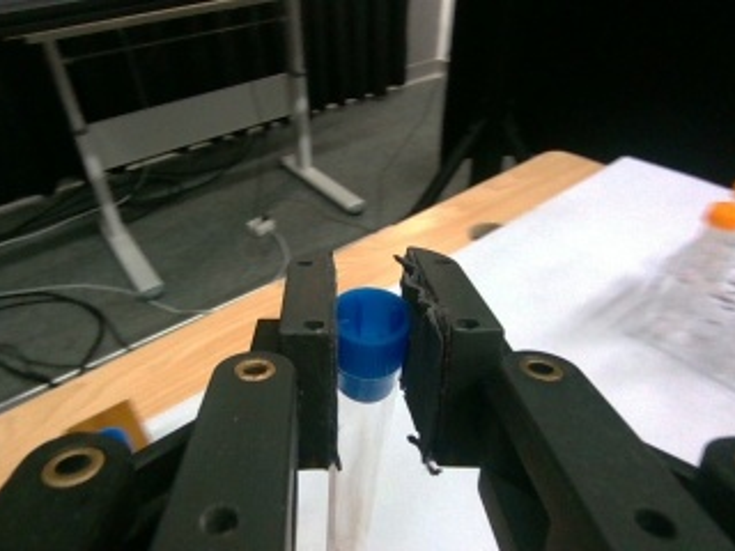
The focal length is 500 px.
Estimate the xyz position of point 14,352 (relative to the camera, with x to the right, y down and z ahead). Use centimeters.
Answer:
(-90.2, 19.7, 118.6)

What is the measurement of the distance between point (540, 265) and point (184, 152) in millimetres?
1896

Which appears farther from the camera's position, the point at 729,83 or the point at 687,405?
the point at 729,83

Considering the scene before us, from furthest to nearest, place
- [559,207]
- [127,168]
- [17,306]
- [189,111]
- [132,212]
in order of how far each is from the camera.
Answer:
[127,168] > [132,212] > [189,111] > [17,306] > [559,207]

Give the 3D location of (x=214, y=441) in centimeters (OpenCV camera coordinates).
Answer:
(-1.8, 1.9, 5.6)

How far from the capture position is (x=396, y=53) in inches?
97.29

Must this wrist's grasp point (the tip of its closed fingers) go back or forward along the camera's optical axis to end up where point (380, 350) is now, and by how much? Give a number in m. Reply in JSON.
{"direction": "back", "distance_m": 0.021}

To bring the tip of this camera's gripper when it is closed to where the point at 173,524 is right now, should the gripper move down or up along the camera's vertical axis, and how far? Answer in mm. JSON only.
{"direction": "down", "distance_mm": 17}

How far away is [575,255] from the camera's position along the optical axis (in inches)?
20.01

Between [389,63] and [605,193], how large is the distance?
2108mm

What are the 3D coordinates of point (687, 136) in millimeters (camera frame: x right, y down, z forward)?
(649, -284, 1074)

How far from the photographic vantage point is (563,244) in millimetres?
522

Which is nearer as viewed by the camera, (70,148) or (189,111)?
(189,111)

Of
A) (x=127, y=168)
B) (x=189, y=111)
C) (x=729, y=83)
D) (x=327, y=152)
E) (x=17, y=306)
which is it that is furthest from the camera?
(x=327, y=152)

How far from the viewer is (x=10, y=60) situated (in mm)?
1498

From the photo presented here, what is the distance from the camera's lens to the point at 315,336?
0.248ft

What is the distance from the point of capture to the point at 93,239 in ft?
5.17

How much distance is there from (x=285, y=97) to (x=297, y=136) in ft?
0.47

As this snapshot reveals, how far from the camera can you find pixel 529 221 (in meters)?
0.56

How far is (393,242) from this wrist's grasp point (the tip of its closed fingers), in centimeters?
44.5

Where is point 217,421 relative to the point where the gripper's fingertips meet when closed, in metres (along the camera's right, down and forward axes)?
(-0.018, 0.011, -0.054)

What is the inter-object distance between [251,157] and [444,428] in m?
2.09

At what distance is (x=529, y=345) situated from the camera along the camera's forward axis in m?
0.41

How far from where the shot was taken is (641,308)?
439 millimetres

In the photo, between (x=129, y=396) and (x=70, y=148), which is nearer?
(x=129, y=396)

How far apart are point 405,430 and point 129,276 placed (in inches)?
50.13

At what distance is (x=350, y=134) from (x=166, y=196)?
867 millimetres
